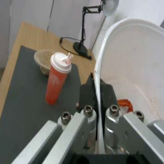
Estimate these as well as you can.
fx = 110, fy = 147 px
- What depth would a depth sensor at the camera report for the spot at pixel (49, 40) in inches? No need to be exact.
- 36in
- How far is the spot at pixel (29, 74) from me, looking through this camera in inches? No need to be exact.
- 25in
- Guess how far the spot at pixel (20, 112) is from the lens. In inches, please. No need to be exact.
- 19in
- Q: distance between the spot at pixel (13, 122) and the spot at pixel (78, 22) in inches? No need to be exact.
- 47in
